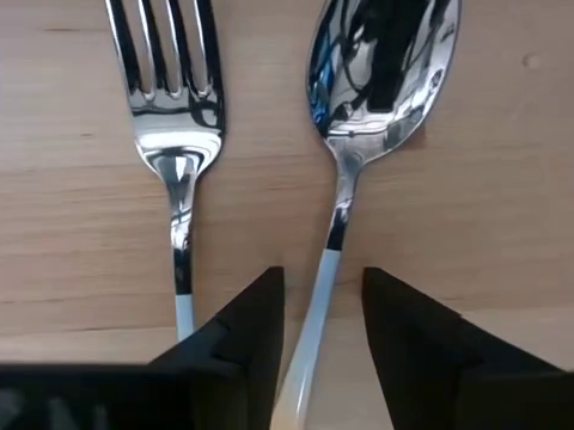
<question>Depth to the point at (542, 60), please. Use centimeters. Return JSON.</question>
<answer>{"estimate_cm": 10.3}</answer>
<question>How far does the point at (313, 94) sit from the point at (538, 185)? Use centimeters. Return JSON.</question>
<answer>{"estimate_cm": 6.6}</answer>
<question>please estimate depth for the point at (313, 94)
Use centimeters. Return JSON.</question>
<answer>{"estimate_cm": 9.9}</answer>
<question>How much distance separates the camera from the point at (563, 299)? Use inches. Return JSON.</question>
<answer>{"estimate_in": 4.2}</answer>
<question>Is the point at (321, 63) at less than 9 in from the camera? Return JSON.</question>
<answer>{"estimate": true}</answer>
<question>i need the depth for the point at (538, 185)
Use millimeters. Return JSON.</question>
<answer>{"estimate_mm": 105}</answer>
